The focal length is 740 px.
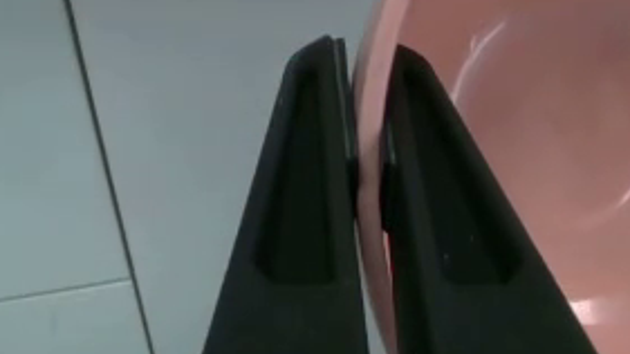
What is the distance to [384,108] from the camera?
10.2cm

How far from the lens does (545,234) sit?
6.60 inches

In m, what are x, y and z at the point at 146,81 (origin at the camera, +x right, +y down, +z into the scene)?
(-0.071, -0.040, 0.305)

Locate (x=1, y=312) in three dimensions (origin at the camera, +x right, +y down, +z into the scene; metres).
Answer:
(-0.165, 0.071, 0.393)

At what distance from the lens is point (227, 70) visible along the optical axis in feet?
1.013

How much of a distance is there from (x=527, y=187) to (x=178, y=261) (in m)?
0.257

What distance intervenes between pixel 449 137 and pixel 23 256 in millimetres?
318

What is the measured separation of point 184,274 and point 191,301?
2.4 cm

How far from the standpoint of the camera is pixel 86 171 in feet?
1.098

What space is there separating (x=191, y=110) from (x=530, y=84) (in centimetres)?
18.8

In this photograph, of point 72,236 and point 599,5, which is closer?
point 599,5

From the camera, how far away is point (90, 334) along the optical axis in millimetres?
420

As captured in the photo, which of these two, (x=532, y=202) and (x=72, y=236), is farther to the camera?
(x=72, y=236)

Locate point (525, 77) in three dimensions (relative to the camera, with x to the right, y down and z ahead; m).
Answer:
(0.046, -0.022, 0.163)

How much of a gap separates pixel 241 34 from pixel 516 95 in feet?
0.522

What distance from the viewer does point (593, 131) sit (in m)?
0.168

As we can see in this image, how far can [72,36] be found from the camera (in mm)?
285

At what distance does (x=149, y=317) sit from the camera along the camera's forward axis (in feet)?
1.372

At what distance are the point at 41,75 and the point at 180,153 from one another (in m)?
0.072

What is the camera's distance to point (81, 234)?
0.363 metres
